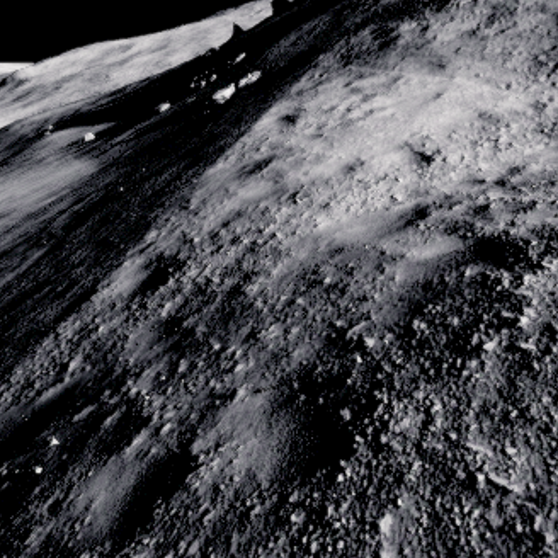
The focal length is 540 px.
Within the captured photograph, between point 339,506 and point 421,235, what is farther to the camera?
point 421,235

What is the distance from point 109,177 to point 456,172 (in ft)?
34.4

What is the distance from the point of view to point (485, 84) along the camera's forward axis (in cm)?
1081

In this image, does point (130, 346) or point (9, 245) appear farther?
point (9, 245)

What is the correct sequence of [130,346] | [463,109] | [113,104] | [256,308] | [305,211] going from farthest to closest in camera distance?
1. [113,104]
2. [463,109]
3. [305,211]
4. [130,346]
5. [256,308]

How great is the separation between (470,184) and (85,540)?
218 inches

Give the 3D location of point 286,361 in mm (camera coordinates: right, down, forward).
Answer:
(83, 591, 3994)

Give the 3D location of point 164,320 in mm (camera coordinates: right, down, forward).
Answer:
(-1103, 412, 5793)

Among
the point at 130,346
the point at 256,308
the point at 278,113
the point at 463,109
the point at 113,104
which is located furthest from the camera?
the point at 113,104

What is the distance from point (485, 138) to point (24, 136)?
68.1 metres

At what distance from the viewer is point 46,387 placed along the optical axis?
552 centimetres

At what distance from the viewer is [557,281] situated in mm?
3423

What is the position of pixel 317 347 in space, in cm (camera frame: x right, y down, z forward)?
(30, 50, 398)

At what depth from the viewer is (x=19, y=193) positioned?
19.6 metres

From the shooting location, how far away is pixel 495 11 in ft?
49.4

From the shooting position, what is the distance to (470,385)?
289 cm

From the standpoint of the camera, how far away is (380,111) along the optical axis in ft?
34.8

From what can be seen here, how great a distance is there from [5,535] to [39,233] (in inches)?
379

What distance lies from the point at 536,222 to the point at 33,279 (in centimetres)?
763

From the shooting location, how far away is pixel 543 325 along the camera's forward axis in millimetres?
3054

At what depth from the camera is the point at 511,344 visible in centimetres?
304

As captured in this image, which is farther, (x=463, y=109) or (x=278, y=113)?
(x=278, y=113)

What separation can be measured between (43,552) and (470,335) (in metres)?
2.73
